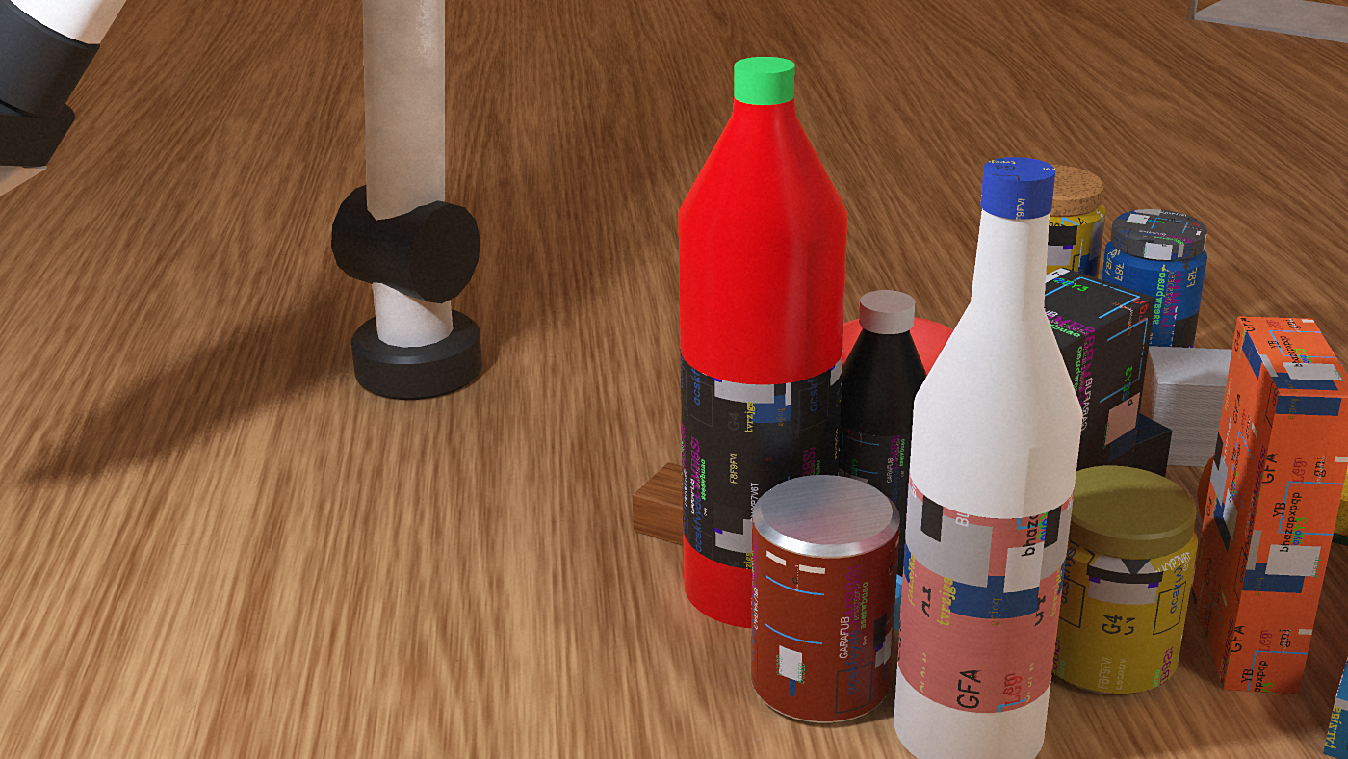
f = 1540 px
The jar @ (1125, 581) lies at roughly 773 mm from the camera.
Subtracting the depth of the bottle @ (990, 498) from that of pixel (1055, 91) gives 1082 mm.
distance from the jar @ (1125, 581) to the can @ (823, 597) is roughly 154 mm
The real-world distance between the box @ (1272, 502) and the bottle @ (990, 498) is approximately 171 mm.
The camera's distance to the box @ (1272, 502) comes out to 760 mm.
